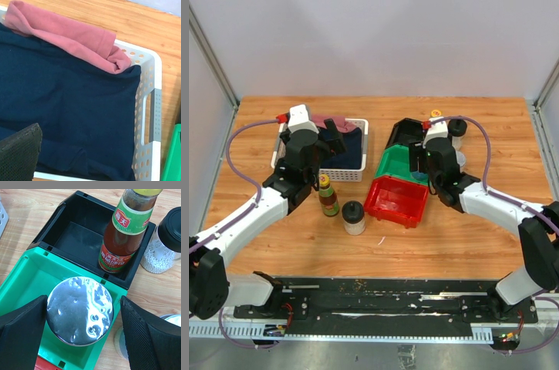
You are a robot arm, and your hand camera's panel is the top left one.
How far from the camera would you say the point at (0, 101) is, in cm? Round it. ~30 centimetres
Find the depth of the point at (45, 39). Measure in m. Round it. ~0.32 metres
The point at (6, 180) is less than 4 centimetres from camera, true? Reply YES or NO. NO
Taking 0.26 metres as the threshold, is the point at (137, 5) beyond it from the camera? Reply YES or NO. YES
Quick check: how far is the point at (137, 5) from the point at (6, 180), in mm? ~502 millimetres
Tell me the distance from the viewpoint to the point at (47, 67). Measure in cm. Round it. ~33 centimetres
